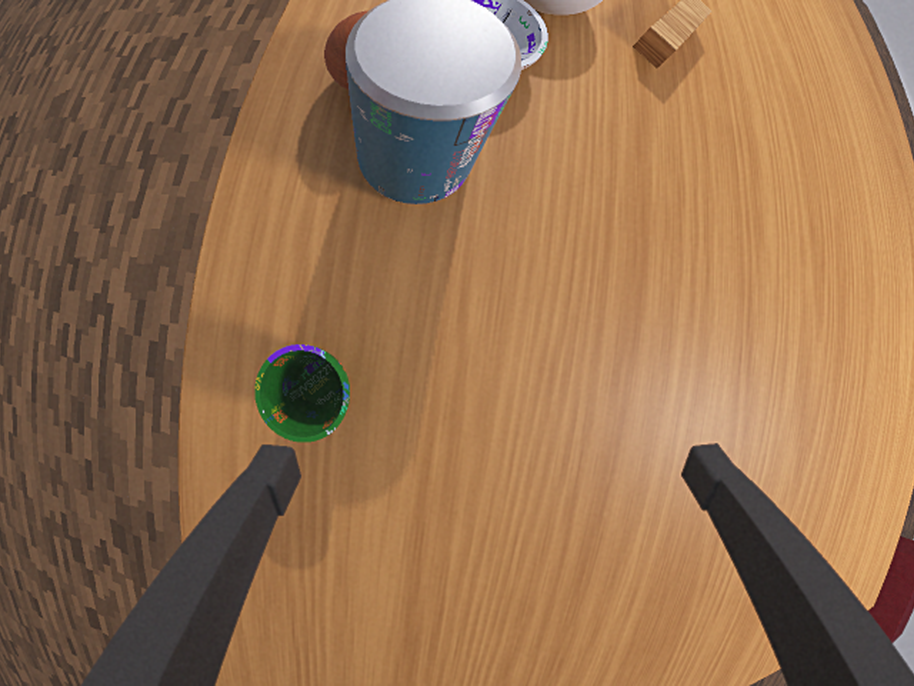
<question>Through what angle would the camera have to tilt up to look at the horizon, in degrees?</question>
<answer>80 deg</answer>
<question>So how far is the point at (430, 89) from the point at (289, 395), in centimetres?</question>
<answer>16.8 cm</answer>
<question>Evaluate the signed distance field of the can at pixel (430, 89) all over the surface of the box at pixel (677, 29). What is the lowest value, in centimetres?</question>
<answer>19.4 cm</answer>
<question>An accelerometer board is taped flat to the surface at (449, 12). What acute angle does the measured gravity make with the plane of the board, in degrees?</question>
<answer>90 deg</answer>
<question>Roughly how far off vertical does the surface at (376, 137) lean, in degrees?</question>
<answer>0 deg</answer>
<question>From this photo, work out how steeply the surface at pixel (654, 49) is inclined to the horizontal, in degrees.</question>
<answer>90 deg</answer>
